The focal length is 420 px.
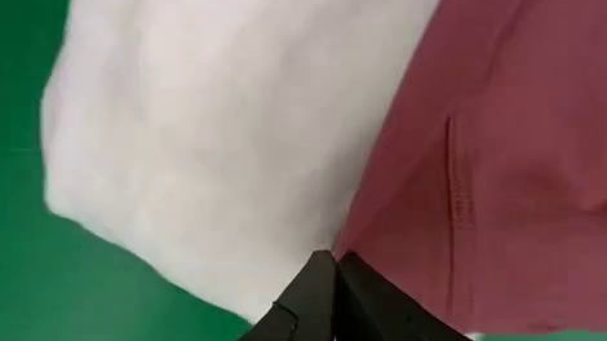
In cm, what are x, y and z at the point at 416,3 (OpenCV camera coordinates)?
(3.7, -5.4, 14.2)

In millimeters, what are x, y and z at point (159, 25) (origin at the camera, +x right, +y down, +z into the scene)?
(-47, -47, 137)

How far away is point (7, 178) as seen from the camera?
18.5cm

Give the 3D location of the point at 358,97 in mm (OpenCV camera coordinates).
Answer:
(18, -24, 144)

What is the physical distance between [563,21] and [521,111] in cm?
3.3

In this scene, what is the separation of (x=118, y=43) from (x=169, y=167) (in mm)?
44

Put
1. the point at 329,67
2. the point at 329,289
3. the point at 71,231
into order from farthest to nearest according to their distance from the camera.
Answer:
1. the point at 71,231
2. the point at 329,67
3. the point at 329,289

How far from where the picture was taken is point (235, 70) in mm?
141

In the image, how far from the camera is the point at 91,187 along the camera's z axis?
14.9 centimetres

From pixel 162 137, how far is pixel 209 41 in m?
0.036

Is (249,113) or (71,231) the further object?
(71,231)

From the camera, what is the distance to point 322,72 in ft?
0.470

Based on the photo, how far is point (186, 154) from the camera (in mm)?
145

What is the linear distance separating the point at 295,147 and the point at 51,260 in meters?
0.128

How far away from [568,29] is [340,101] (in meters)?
0.083

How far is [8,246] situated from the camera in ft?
0.593

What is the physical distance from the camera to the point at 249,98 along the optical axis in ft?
0.467

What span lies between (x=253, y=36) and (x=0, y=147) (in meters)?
0.137

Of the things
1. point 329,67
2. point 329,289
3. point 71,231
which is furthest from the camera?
point 71,231

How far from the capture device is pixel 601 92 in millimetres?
156

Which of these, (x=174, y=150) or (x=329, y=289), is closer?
(x=329, y=289)

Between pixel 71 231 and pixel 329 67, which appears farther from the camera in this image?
pixel 71 231

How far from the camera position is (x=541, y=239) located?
159 mm
